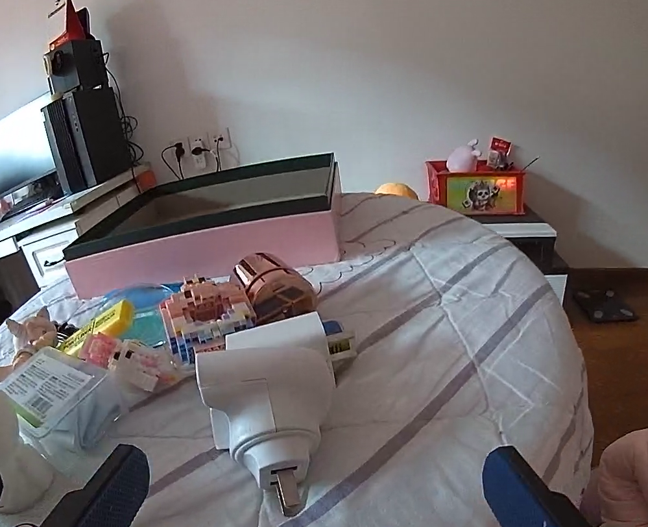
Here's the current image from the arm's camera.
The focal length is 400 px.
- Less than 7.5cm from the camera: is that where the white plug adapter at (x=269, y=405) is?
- nope
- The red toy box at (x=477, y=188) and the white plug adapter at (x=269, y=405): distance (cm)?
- Somewhere around 130.2cm.
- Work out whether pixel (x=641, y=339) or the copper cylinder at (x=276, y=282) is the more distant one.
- Pixel (x=641, y=339) is farther.
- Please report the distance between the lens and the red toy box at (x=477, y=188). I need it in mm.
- Roughly 1285mm from the viewpoint.
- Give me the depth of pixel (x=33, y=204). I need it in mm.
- 1382mm from the camera.
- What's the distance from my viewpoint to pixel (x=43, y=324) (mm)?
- Looks like 257mm.
